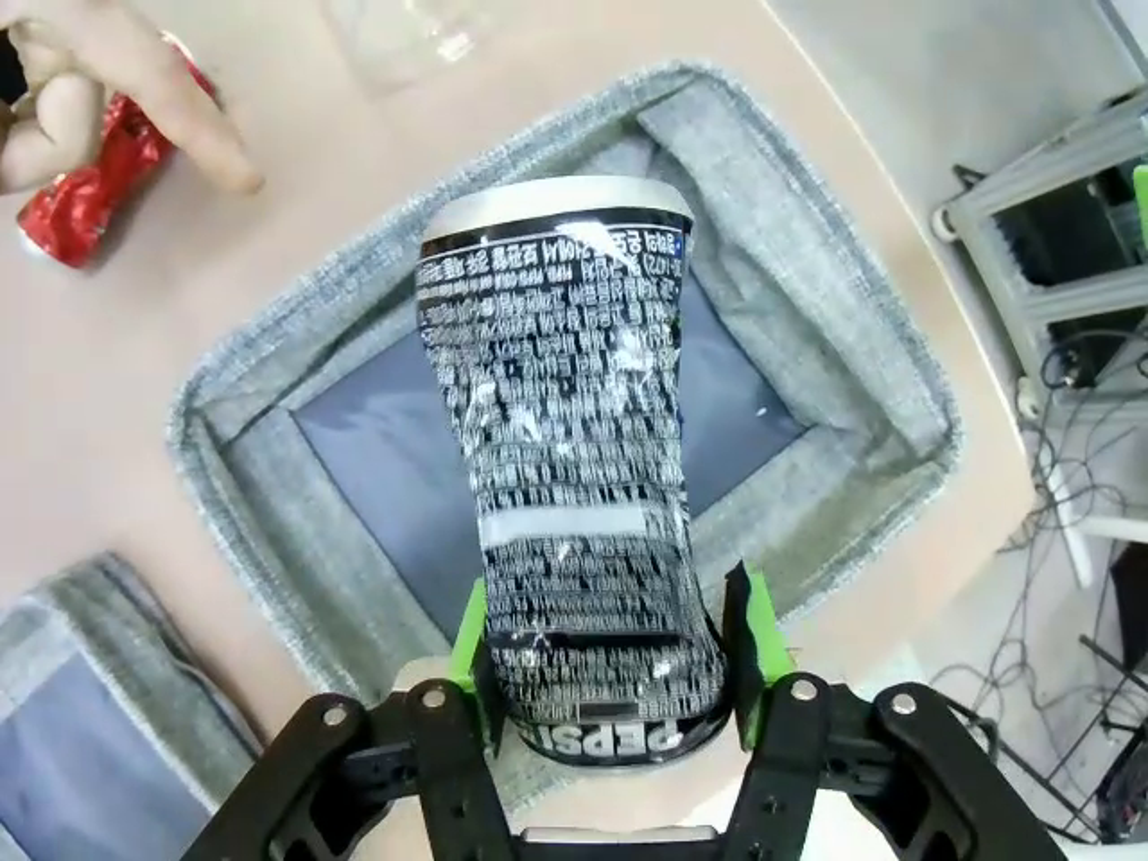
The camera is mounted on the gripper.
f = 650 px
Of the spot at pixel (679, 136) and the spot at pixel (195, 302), the spot at pixel (195, 302) is lower.
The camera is 31.6 cm above the table.
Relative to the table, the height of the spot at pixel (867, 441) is 3.2 cm.
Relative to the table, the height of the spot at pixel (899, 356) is 7.8 cm.
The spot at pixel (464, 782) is 23.3 cm above the table.
